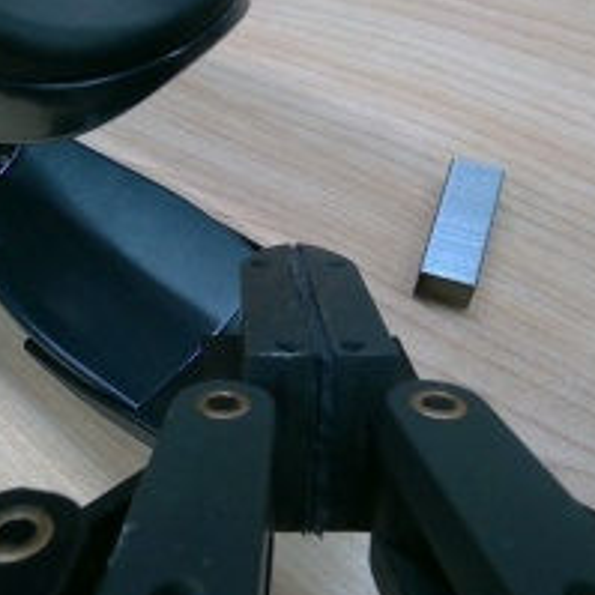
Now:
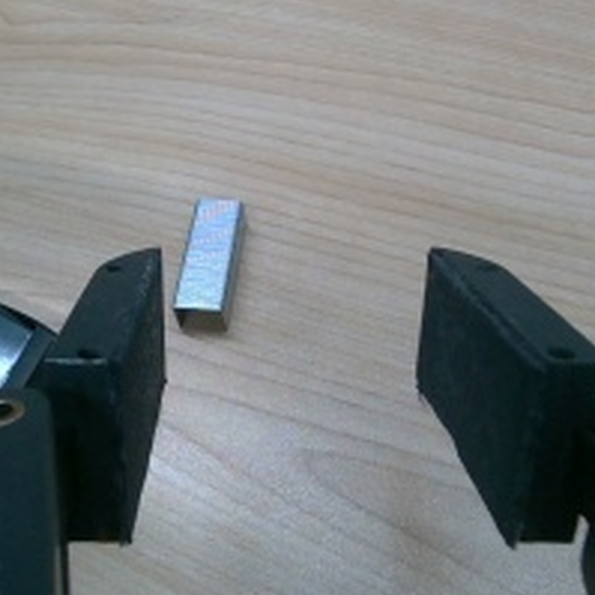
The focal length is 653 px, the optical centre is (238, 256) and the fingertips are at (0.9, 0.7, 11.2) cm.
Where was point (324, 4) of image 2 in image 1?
out of view
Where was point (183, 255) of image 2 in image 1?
[431, 218]
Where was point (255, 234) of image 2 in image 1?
[505, 209]
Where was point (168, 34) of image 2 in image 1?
out of view
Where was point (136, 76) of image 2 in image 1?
[378, 9]
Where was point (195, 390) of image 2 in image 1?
[428, 365]
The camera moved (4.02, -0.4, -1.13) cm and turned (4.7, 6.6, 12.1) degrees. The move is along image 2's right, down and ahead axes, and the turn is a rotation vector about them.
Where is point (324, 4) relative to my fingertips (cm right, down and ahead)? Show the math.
In image 1: out of view, so can't triangulate
Depth by eye ≈ 23.8 cm
Right of the camera = (x - centre x) × depth / focal length = (324 - 238) × 23.8 / 653 = 3.1 cm
Down from the camera = (y - centre y) × depth / focal length = (4 - 256) × 23.8 / 653 = -9.2 cm
Offset = (right, down, depth) - fingertips = (3.1, -9.2, 23.8) - (0.9, 0.7, 11.2) = (2.2, -9.9, 12.6) cm
Would closing now pinch that exact spot? no
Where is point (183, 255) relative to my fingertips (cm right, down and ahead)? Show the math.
In image 1: (431, 218)
Lens distortion: small
With the camera's turn undone = (431, 218) rotated by (-4.7, -6.6, -12.1) degrees = (345, 241)
Disparity in x = 345 - 183 = 162 px
Pixels from centre = 345 - 238 = 107 px
Depth = (focal length × move right - pixels from centre × move ahead) / disparity = (653 × 4.02 - 107 × (-1.13)) / 162 = (2625.06 - (-120.91)) / 162 = 2745.97 / 162 = 17.0 cm
Right of the camera = (x - centre x) × depth / focal length = (183 - 238) × 17.0 / 653 = -1.4 cm
Down from the camera = (y - centre y) × depth / focal length = (255 - 256) × 17.0 / 653 = 0.0 cm
Offset = (right, down, depth) - fingertips = (-1.4, 0.0, 17.0) - (0.9, 0.7, 11.2) = (-2.3, -0.7, 5.8) cm
Would closing now pinch that exact spot? no
